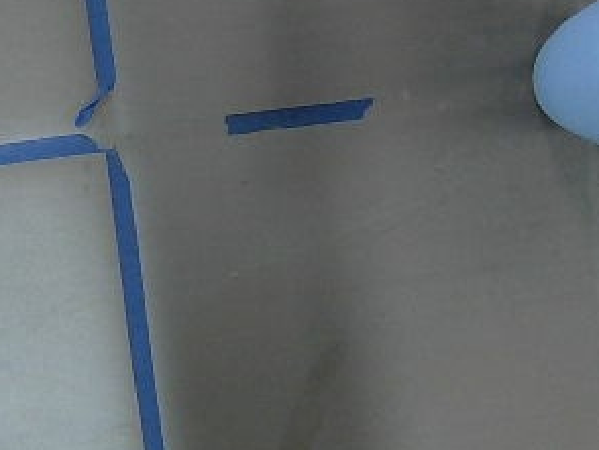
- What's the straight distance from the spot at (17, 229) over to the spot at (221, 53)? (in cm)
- Estimated: 13 centimeters.
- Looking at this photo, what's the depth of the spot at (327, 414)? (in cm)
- Close to 49 centimeters.
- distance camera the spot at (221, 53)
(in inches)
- Somewhere near 18 inches.
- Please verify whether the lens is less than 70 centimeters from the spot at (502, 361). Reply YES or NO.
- YES
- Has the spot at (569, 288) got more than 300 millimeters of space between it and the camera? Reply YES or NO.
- YES
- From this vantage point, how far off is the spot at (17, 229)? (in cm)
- Estimated at 46 centimeters.
